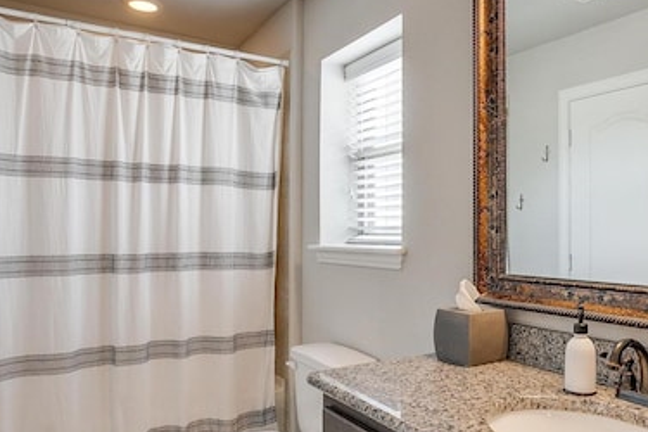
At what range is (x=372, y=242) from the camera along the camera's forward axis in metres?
2.50

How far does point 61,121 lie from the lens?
2438mm

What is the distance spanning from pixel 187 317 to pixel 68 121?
0.96 meters

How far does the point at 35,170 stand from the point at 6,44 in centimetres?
49

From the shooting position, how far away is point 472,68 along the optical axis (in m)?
1.66

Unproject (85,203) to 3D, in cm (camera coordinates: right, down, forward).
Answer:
(-97, -5, 248)

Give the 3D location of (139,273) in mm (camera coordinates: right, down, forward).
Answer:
(-785, 257, 2529)

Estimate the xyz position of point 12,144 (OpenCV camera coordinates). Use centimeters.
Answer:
(-118, -27, 236)

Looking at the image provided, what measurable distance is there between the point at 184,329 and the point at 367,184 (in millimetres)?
1068

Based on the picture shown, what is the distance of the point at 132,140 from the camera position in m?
2.55

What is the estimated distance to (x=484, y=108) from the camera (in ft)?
5.18

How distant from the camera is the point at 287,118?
9.59ft

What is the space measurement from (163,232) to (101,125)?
20.2 inches

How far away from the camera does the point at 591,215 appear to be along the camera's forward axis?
127 cm

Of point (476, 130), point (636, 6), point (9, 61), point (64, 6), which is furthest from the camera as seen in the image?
point (64, 6)

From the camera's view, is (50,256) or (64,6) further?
(64,6)

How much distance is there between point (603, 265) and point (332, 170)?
5.28ft

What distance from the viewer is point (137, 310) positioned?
2.51m

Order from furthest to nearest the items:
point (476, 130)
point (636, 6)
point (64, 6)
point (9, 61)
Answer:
1. point (64, 6)
2. point (9, 61)
3. point (476, 130)
4. point (636, 6)

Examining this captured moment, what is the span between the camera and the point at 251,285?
9.01 feet

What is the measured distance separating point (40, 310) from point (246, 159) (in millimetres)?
1069

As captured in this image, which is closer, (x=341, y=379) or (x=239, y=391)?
(x=341, y=379)

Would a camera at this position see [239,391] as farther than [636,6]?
Yes
